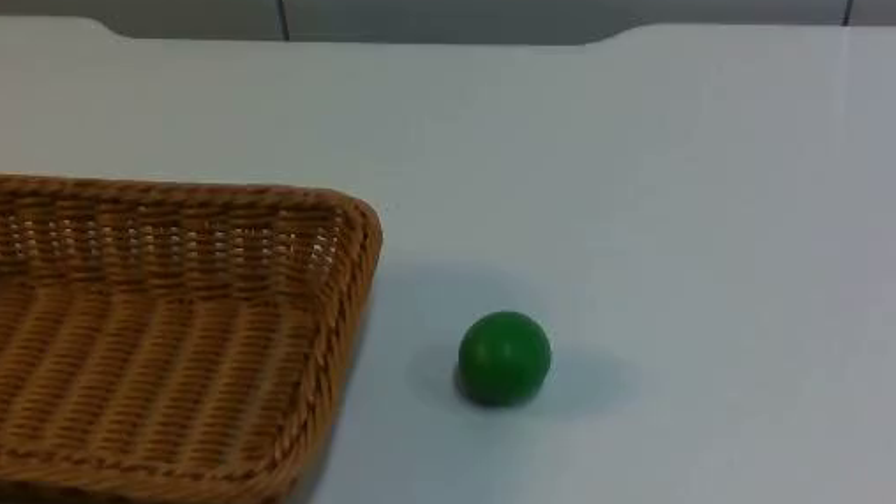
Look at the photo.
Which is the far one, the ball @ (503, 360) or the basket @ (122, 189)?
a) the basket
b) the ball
a)
